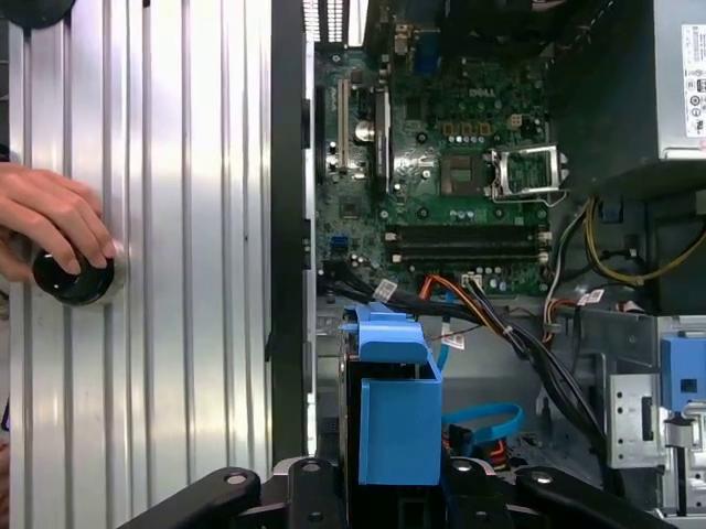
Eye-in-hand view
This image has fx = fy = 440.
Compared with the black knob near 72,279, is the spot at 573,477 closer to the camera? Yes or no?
Yes
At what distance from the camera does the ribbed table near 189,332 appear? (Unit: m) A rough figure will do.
0.44 m.
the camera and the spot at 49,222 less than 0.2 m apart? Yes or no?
No
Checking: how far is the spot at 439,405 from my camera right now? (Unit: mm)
Depth: 111 mm.
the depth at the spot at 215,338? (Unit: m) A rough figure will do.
The depth is 0.44 m.
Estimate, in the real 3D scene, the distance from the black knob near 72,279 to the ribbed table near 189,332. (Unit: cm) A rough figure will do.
Somewhere around 11 cm.
